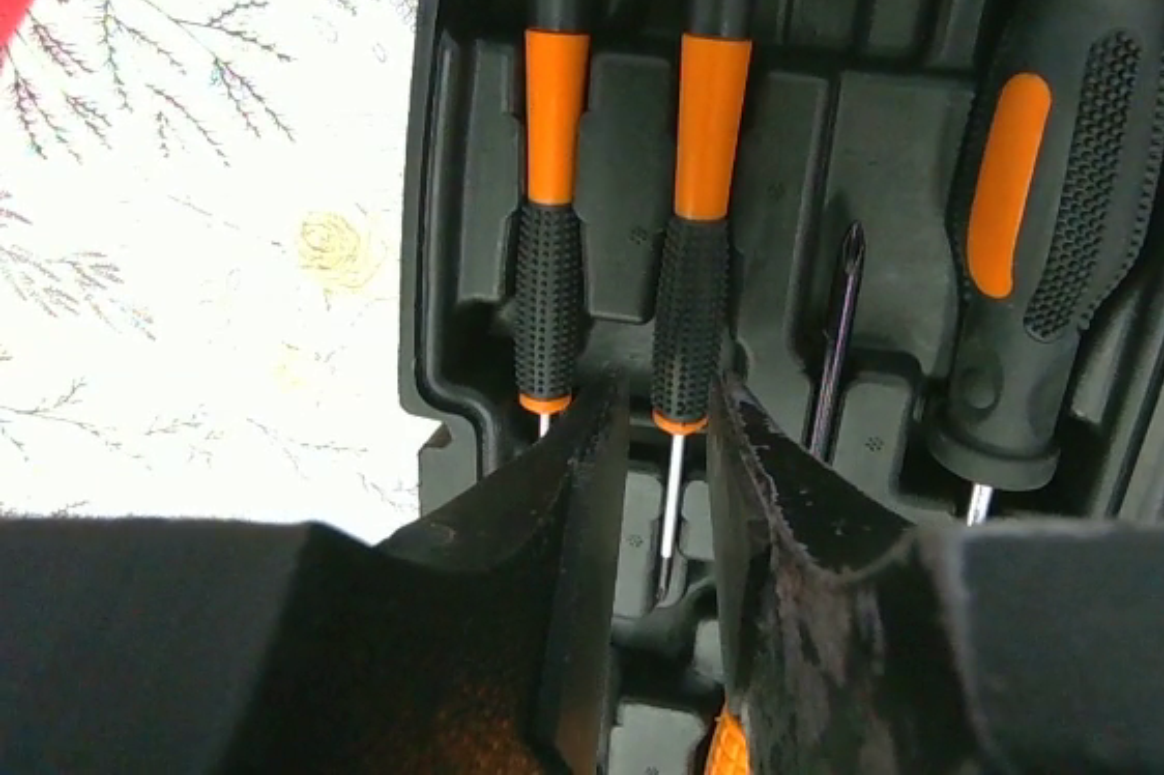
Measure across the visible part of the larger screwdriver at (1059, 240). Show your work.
True size ~ 3.0 cm
Edges: (958, 218), (1136, 257)
Apparent size = sqrt((1136 - 958)**2 + (257 - 218)**2) = 182 px
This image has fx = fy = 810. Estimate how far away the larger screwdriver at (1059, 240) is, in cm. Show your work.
Depth = focal length * true size / apparent size = 810 * 3.0 / 182 = 13.4 cm
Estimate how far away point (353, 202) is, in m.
0.19
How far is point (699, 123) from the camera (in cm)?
14.4
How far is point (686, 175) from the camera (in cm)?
14.8
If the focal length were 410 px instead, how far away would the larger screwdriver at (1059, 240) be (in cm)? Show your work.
Depth = focal length * true size / apparent size = 410 * 3.0 / 182 = 6.8 cm
